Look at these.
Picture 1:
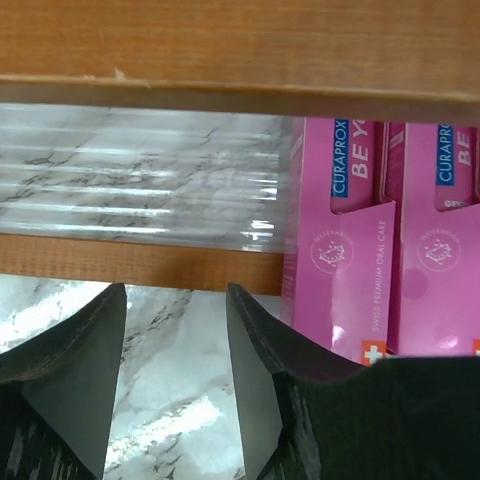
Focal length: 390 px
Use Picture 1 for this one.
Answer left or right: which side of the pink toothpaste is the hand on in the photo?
Left
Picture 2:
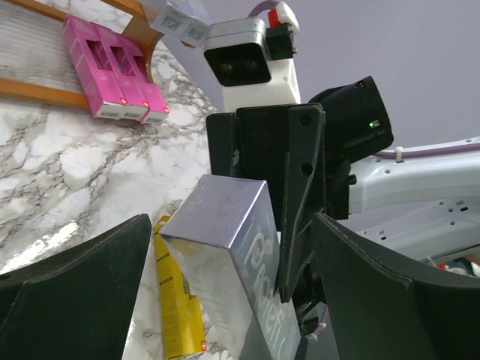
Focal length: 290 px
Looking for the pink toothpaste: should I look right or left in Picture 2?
Left
